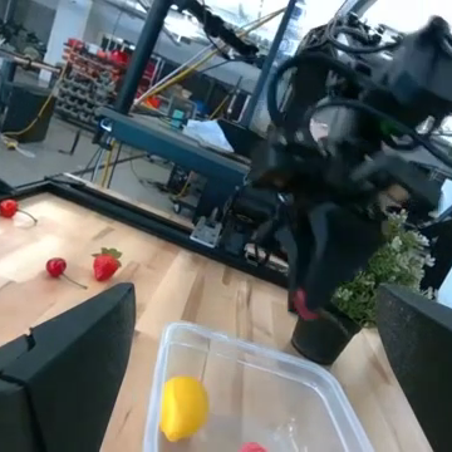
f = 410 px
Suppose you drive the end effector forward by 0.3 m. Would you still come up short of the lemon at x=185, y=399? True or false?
False
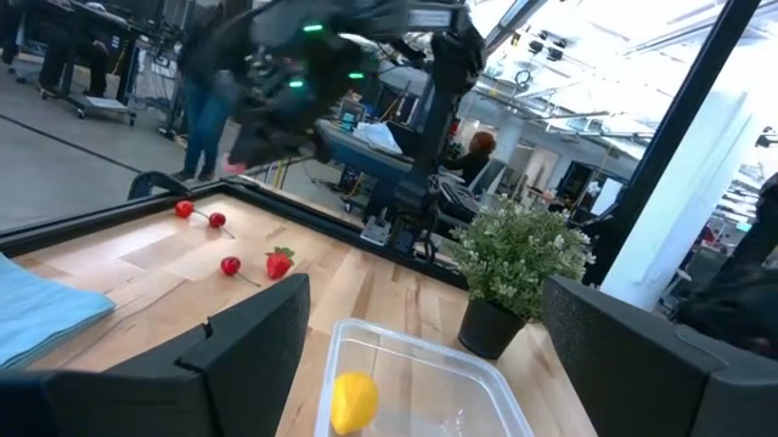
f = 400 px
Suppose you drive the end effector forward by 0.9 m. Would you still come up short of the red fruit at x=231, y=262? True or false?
False
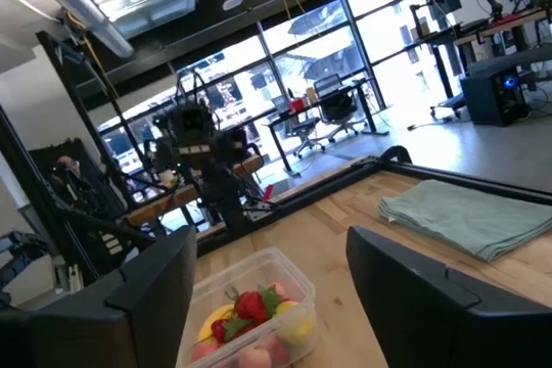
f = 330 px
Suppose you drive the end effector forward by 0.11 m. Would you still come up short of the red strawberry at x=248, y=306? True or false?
True
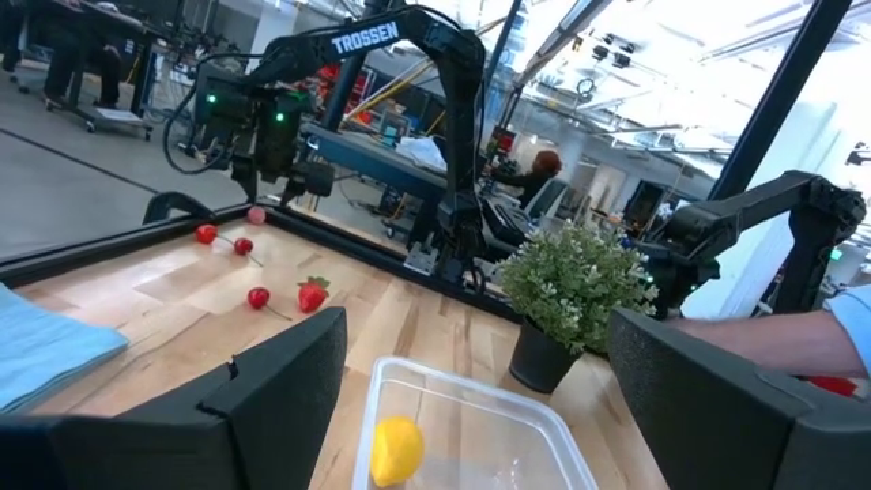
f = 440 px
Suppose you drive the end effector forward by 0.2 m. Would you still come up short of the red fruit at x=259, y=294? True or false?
True
